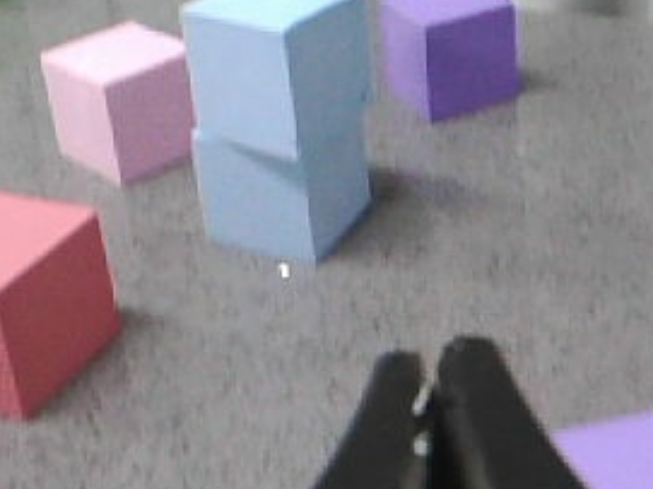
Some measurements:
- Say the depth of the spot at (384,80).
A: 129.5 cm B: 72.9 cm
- B
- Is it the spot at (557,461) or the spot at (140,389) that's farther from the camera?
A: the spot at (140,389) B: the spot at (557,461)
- A
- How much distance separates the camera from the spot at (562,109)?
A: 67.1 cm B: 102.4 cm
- A
